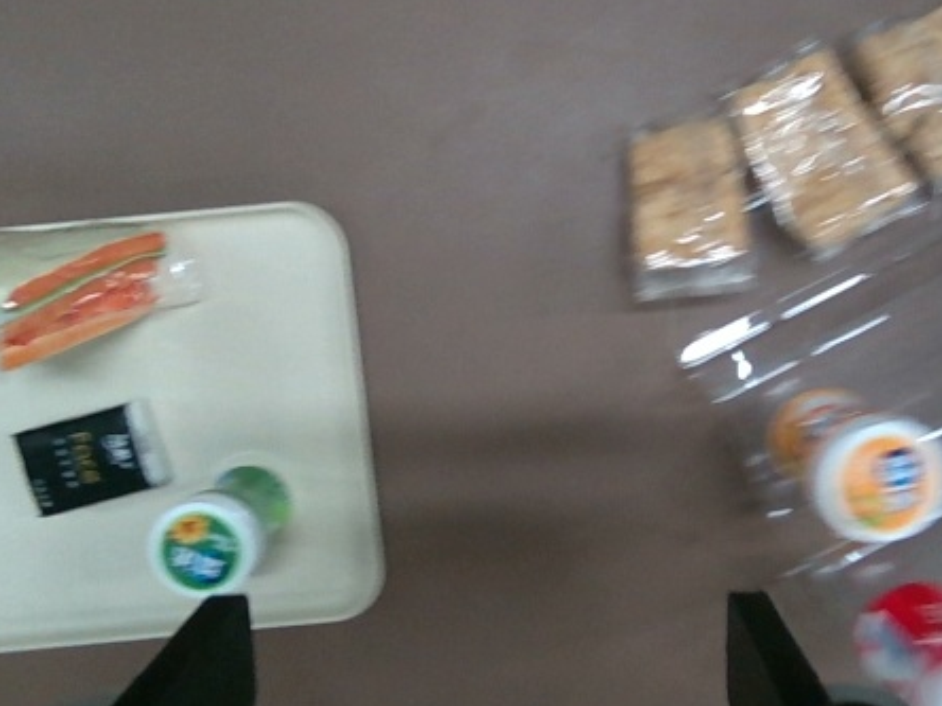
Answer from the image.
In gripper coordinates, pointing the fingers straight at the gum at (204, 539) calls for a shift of 17.5 cm left and 9.8 cm down.
